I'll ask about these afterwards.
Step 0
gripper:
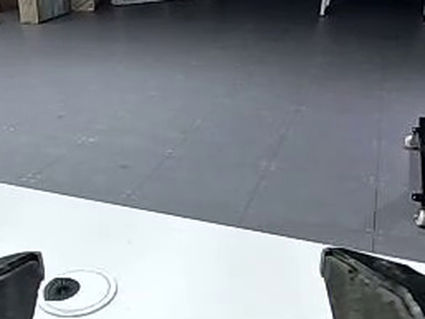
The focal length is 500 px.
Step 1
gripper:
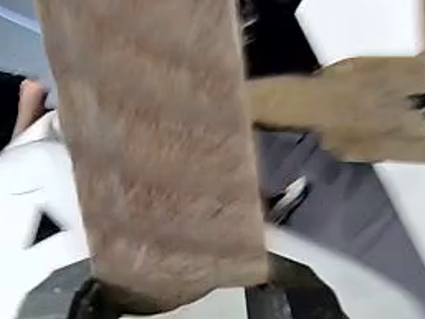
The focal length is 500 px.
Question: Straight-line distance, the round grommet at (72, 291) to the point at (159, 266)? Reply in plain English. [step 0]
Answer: A straight line from the round grommet at (72, 291) to the point at (159, 266) would be 2.8in long.

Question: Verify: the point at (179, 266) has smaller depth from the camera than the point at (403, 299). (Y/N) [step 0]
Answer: N

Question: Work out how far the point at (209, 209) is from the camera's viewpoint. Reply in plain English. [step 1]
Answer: The point at (209, 209) lies at roughly 3.1in from the camera.

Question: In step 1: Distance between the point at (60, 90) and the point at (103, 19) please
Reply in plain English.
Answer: Straight-line distance, the point at (60, 90) to the point at (103, 19): 0.5in.

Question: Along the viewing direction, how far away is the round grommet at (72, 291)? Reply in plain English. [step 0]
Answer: The camera sees the round grommet at (72, 291) at a depth of 14.1in.

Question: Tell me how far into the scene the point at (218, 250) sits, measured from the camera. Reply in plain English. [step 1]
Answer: The point at (218, 250) has a depth from the camera of 3.1in.

